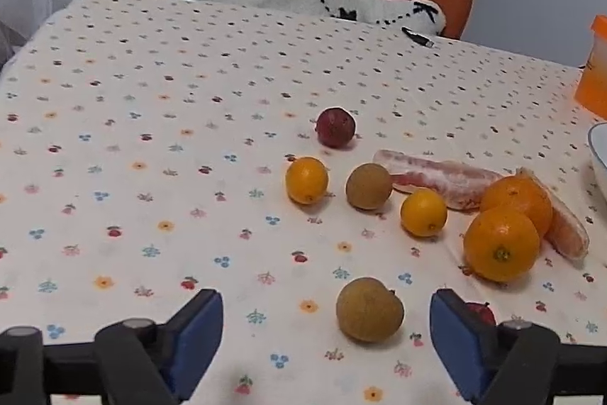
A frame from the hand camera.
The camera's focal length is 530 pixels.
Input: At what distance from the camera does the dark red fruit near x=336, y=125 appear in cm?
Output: 33.4 cm
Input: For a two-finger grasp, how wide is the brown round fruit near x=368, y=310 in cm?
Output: 2.8 cm
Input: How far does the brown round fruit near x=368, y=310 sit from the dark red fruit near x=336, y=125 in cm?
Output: 15.4 cm
